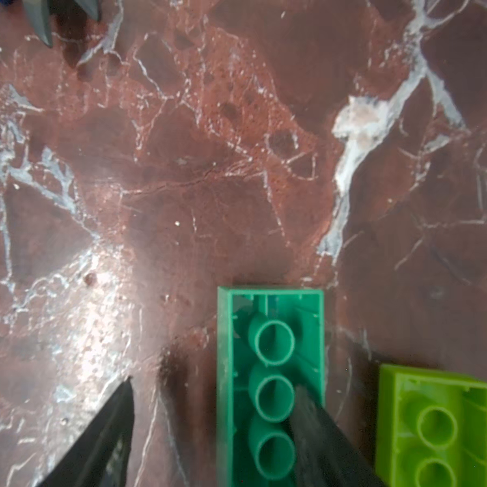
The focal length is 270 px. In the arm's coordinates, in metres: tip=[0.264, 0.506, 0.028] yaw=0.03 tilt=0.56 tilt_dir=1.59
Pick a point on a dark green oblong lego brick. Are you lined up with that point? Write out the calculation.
Dark green oblong lego brick: pixel (268, 378)
Spot straight below the gripper: (210, 377)
Gap right in the image ≈ 0.018 m
Gap up in the image ≈ 0.008 m
Image right, in the arm's axes = (cos(yaw), sin(yaw)) = (cos(0.03), sin(0.03)) = (1.000, 0.030)
Image up, in the arm's axes = (-sin(yaw), cos(yaw)) = (-0.030, 1.000)
Move = gap right × image right + gap up × image up = 0.018 × (1.000, 0.030) + 0.008 × (-0.030, 1.000) = (0.018, 0.009) m
Goal = tip + move = (0.264, 0.506) + (0.018, 0.009) = (0.282, 0.515) m
Length of the move = √(0.018² + 0.009²) = 0.02012 m
Lined up (within 0.02 m)? 0.02012 ≥ 0.02, so no
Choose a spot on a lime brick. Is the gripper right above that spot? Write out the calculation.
Lime brick: pixel (434, 426)
Spot straight below the gripper: (210, 377)
Gap right in the image ≈ 0.080 m
Gap up in the image ≈ -0.010 m
Image right, in the arm's axes = (cos(yaw), sin(yaw)) = (cos(0.03), sin(0.03)) = (1.000, 0.030)
Image up, in the arm's axes = (-sin(yaw), cos(yaw)) = (-0.030, 1.000)
Move = gap right × image right + gap up × image up = 0.080 × (1.000, 0.030) + (-0.010) × (-0.030, 1.000) = (0.080, -0.008) m
Goal = tip + move = (0.264, 0.506) + (0.080, -0.008) = (0.344, 0.498) m
Length of the move = √(0.080² + (-0.008)²) = 0.080 m
Lined up (within 0.02 m)? 0.080 ≥ 0.02, so no
